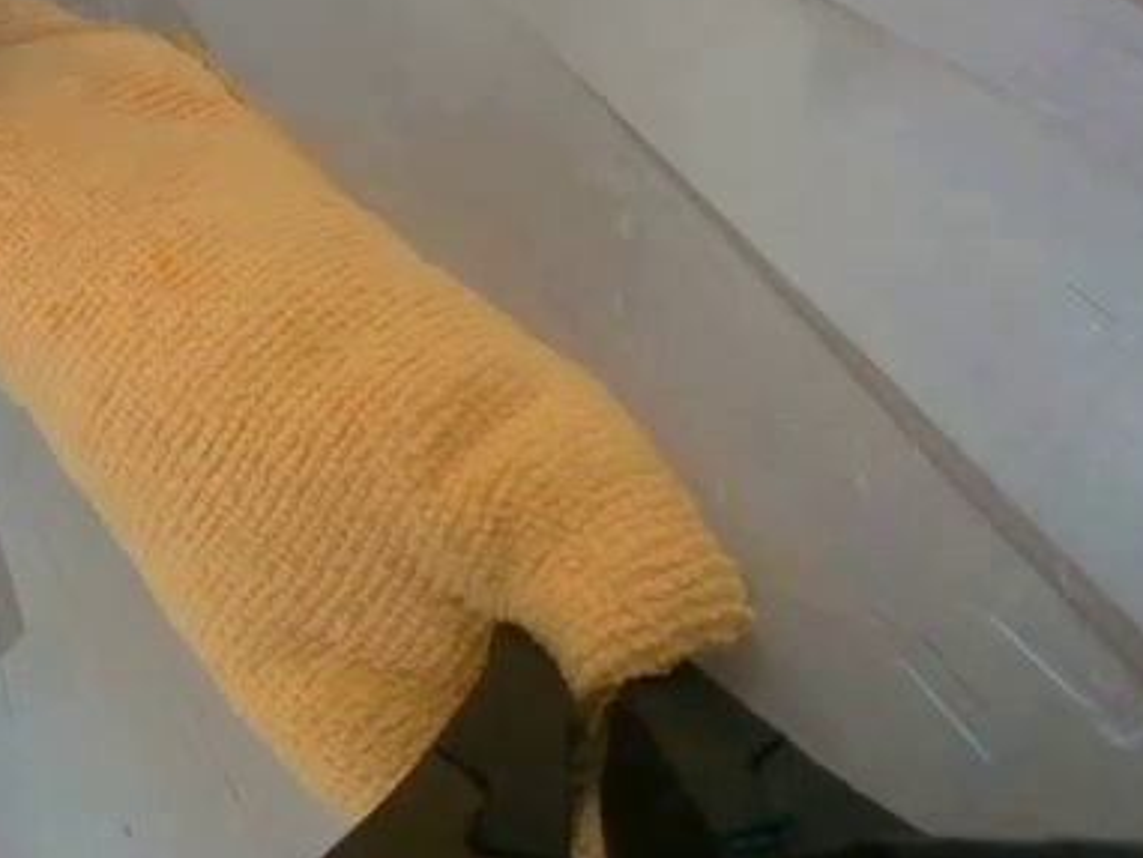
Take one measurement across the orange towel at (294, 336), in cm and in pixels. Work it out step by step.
Actual size ≈ 4.9 cm
Edge pixels: (90, 498), (406, 248)
Size in pixels = √((406 - 90)² + (498 - 248)²) = 403 px
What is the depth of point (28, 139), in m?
0.131
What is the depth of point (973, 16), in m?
0.101
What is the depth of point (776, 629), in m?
0.097
